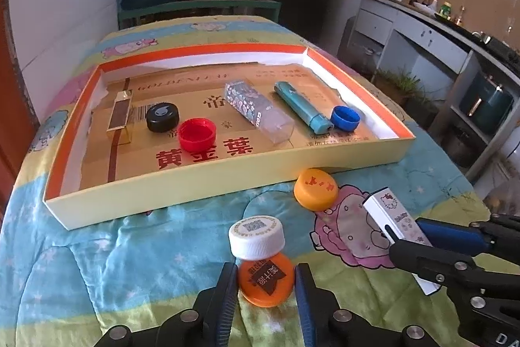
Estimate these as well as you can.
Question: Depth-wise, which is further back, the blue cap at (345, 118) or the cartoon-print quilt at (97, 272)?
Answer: The blue cap.

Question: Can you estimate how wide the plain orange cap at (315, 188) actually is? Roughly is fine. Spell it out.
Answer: Three centimetres.

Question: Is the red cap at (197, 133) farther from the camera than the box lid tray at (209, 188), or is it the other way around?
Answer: The red cap.

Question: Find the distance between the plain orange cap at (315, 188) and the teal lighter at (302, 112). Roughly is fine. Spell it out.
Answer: Ten centimetres.

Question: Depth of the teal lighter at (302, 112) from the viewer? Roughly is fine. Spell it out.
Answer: Twenty-two centimetres.

